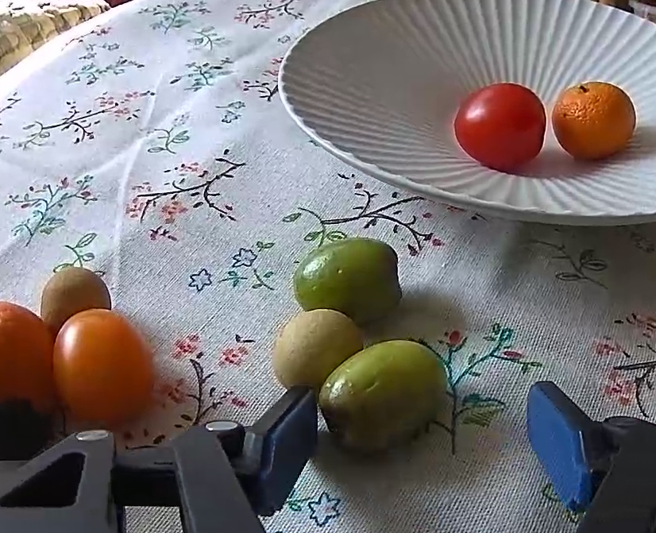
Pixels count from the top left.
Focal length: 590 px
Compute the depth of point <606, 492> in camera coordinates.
Around 2.7 inches.
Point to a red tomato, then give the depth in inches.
<500, 126>, 8.3 inches
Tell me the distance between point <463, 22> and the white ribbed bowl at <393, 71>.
Around 2.3 inches.
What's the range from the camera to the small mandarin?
Around 8.3 inches.
